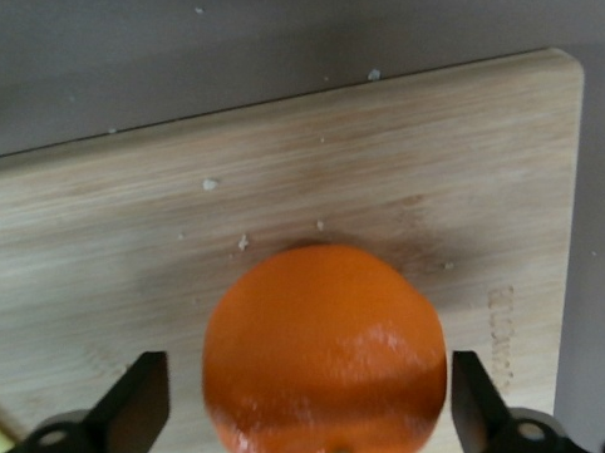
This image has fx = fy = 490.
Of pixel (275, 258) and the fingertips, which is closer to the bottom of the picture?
The fingertips.
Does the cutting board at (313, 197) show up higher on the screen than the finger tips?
Yes.
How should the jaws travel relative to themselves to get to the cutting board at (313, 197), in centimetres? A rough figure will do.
Right by 0 cm, up by 6 cm and back by 1 cm.
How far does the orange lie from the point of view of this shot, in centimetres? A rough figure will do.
Around 12 cm.
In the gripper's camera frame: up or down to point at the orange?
Up.
